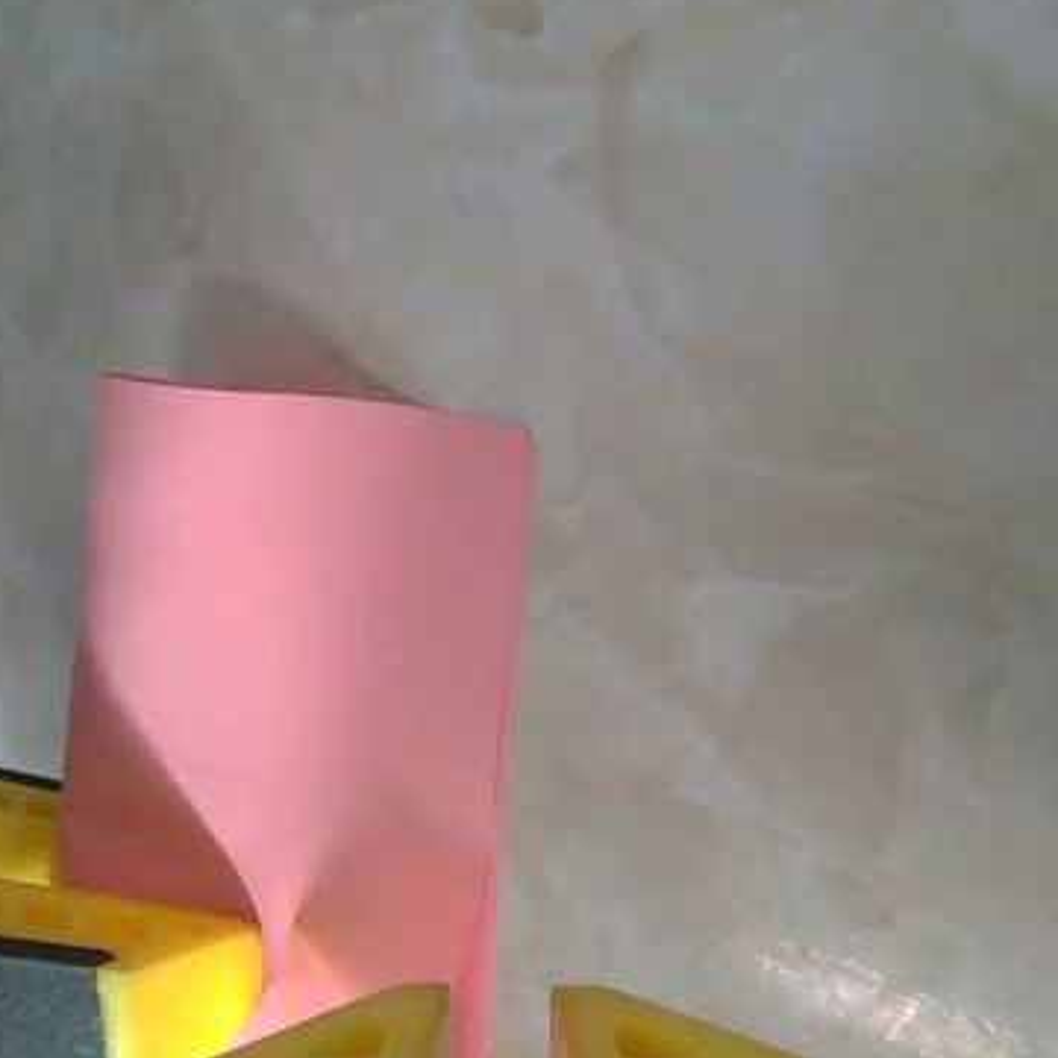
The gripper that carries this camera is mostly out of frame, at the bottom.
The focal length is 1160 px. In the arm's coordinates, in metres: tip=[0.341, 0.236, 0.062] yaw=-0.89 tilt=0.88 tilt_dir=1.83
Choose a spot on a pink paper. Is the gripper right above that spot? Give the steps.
Pink paper: at (304, 562)
Going straight down, the gripper lands at: (843, 883)
Gap right in the image ≈ -0.098 m
Gap up in the image ≈ 0.030 m
Image right, in the arm's axes = (cos(yaw), sin(yaw)) = (cos(-0.89), sin(-0.89)) = (0.629, -0.777)
Image up, in the arm's axes = (-sin(yaw), cos(yaw)) = (0.777, 0.629)
Move = gap right × image right + gap up × image up = -0.098 × (0.629, -0.777) + 0.030 × (0.777, 0.629) = (-0.038, 0.095) m
New position = tip + move = (0.341, 0.236) + (-0.038, 0.095) = (0.303, 0.331) m
Length of the move = √((-0.038)² + 0.095²) = 0.102 m
Lined up (within 0.02 m)? 0.102 ≥ 0.02, so no
